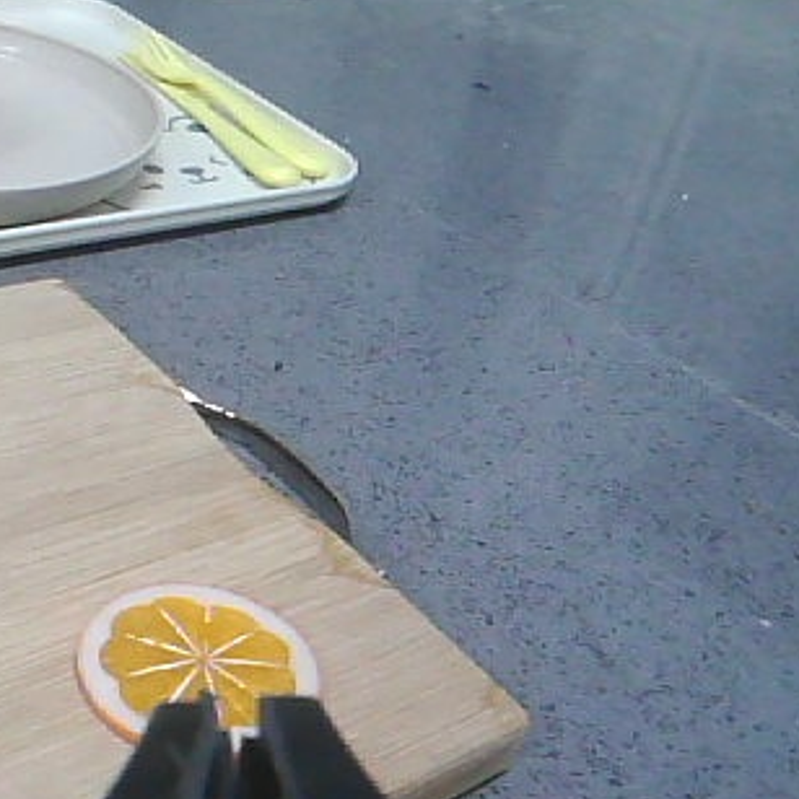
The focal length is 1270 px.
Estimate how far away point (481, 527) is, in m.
0.400
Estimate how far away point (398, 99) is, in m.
0.721
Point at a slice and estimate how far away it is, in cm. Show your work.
Pixel: (172, 642)
Opposite edges: (78, 667), (308, 652)
Span in the image = √((308 − 78)² + (667 − 652)²) = 230 px
Physical span ≈ 5.7 cm
Distance from the camera = focal length × physical span ÷ span in the image = 1270 × 5.7 ÷ 230 = 31.5 cm
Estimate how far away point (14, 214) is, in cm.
49.1
